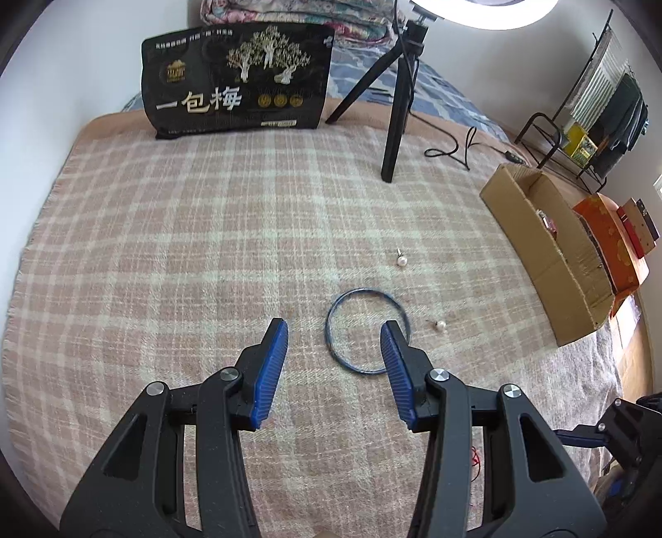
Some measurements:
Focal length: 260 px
> What depth would a depth sensor at the camera report for the spot at [257, 109]? Reply in plain English.
It's about 26.1 cm away.
> What depth would a depth sensor at the camera report for the spot at [252, 177]? Reply in plain English.
It's about 24.3 cm away.
> What depth would a depth sensor at the camera report for the black snack bag at [235, 78]? Reply in plain English.
It's about 22.3 cm away.
> What depth would a depth sensor at the camera report for the spot at [310, 94]? Reply in plain English.
It's about 26.5 cm away.
> What depth would a depth sensor at the camera report for the pink plaid blanket at [186, 248]? Reply in plain English.
It's about 18.8 cm away.
> What depth would a depth sensor at the camera report for the black tripod at [396, 103]? Reply in plain English.
It's about 24.0 cm away.
> What distance is the spot at [236, 143] from the camera at? Reply in plain English.
Roughly 26.6 cm from the viewpoint.
